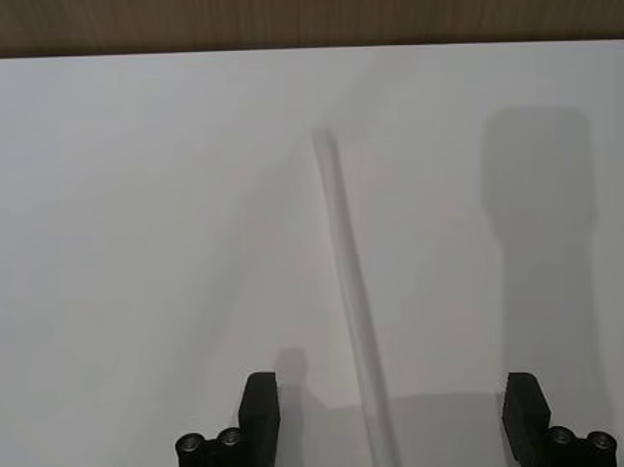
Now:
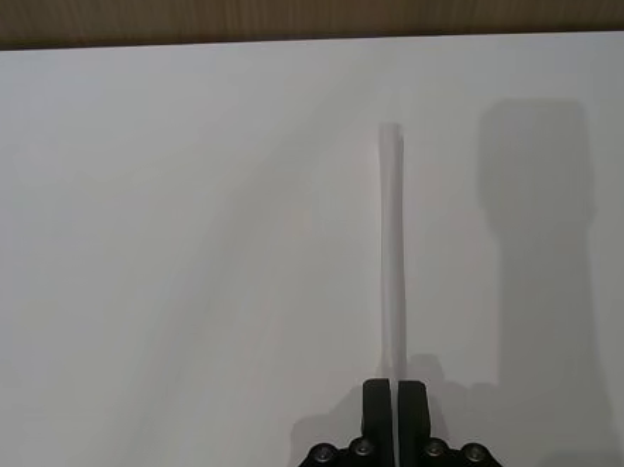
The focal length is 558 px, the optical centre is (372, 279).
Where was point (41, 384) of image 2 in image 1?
[62, 379]
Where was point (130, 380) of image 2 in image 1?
[148, 376]
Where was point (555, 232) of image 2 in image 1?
[561, 235]
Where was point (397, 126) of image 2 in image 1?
[407, 131]
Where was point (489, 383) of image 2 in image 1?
[497, 381]
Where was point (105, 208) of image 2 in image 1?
[123, 209]
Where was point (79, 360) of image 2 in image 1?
[99, 356]
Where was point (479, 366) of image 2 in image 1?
[487, 364]
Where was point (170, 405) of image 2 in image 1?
[187, 401]
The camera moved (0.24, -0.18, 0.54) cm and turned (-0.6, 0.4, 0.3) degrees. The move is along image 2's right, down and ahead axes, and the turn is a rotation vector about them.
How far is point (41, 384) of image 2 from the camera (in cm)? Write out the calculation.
In image 1: (62, 379)
Lens distortion: small
Without the rotation = (62, 379) rotated by (0.6, -0.4, -0.3) degrees = (58, 375)
Shift in x = 58 - 41 = 17 px
Pixels from centre = 58 - 372 = -314 px
Depth = (focal length * move right - pixels from centre * move ahead) / shift = (558 * 0.24 - (-314) * 0.54) / 17 = (133.92 - (-169.56)) / 17 = 303.48 / 17 = 17.9 cm
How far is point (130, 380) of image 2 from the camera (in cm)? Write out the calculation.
In image 1: (148, 376)
Lens distortion: small
Without the rotation = (148, 376) rotated by (0.6, -0.4, -0.3) degrees = (144, 371)
Shift in x = 144 - 130 = 14 px
Pixels from centre = 144 - 372 = -228 px
Depth = (focal length * move right - pixels from centre * move ahead) / shift = (558 * 0.24 - (-228) * 0.54) / 14 = (133.92 - (-123.12)) / 14 = 257.04 / 14 = 18.4 cm
